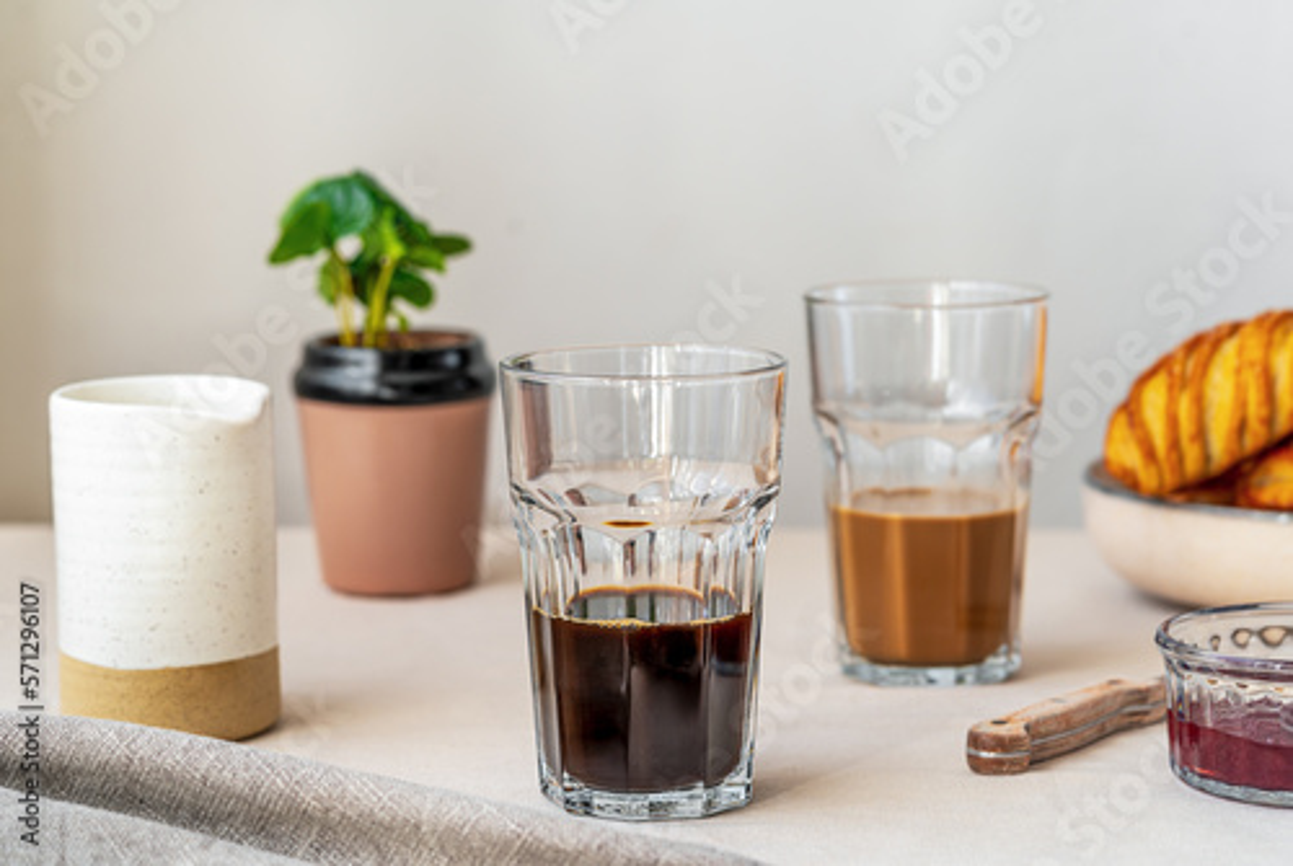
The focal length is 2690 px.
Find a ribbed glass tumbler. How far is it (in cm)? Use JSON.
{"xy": [642, 570], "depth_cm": 80.2}
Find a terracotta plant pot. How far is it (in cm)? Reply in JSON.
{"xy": [396, 458], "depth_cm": 107.4}
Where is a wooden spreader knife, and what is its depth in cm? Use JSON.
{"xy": [1064, 725], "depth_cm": 85.3}
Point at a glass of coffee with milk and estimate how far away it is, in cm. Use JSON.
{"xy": [929, 471], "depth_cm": 95.8}
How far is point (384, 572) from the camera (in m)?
1.080
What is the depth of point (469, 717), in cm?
90.2
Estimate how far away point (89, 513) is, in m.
0.857
